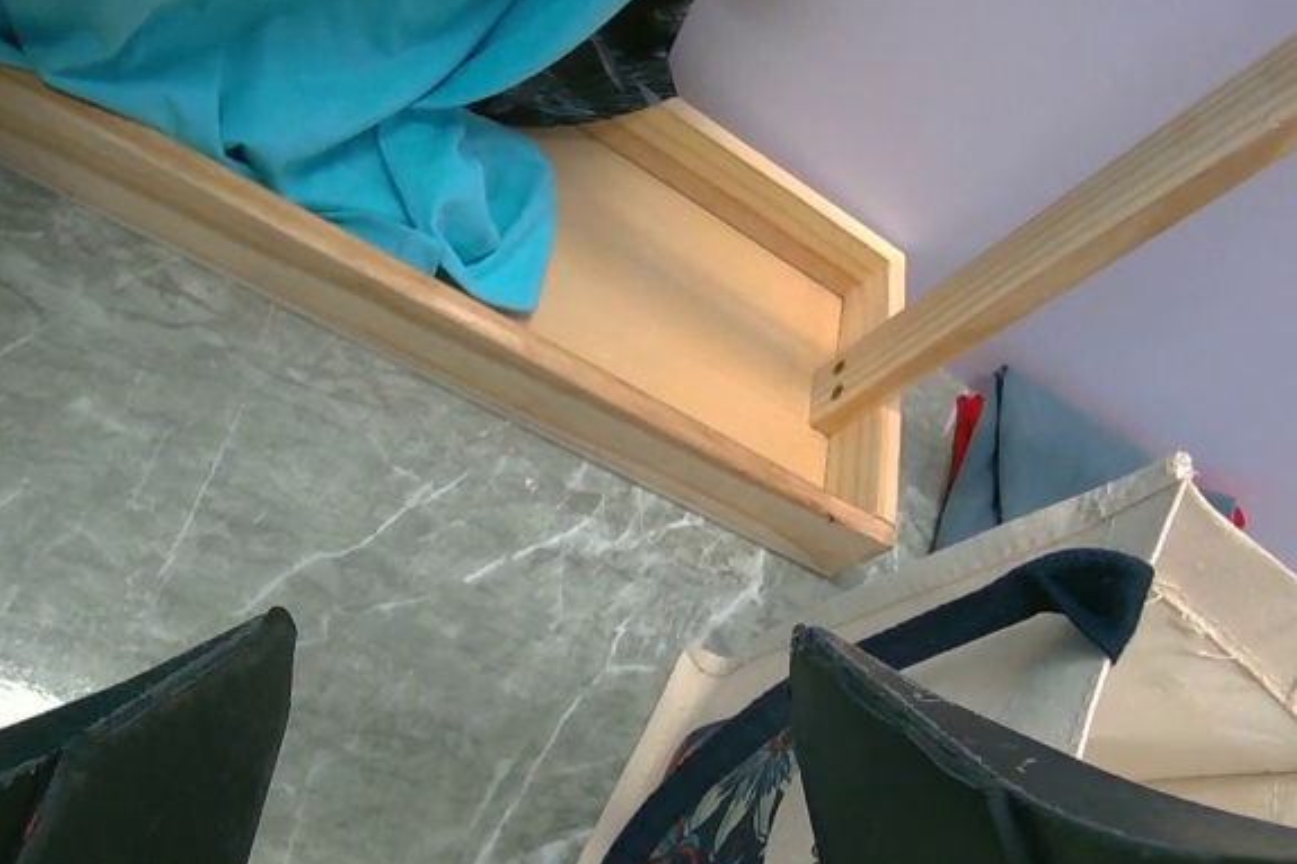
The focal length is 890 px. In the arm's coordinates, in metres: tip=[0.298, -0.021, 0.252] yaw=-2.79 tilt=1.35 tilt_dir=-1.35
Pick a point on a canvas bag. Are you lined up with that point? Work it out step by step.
Canvas bag: at (1214, 632)
Spot straight below the gripper: (248, 808)
Gap right in the image: about 0.248 m
Gap up in the image: about 0.047 m
Image right, in the arm's axes = (cos(yaw), sin(yaw)) = (cos(-2.79), sin(-2.79)) = (-0.939, -0.344)
Image up, in the arm's axes = (-sin(yaw), cos(yaw)) = (0.344, -0.939)
Move = gap right * image right + gap up * image up = 0.248 * (-0.939, -0.344) + 0.047 * (0.344, -0.939) = (-0.217, -0.129) m
Goal = tip + move = (0.298, -0.021) + (-0.217, -0.129) = (0.081, -0.150) m
Length of the move = sqrt((-0.217)^2 + (-0.129)^2) = 0.252 m
Lined up (within 0.02 m)? 0.252 >= 0.02, so no
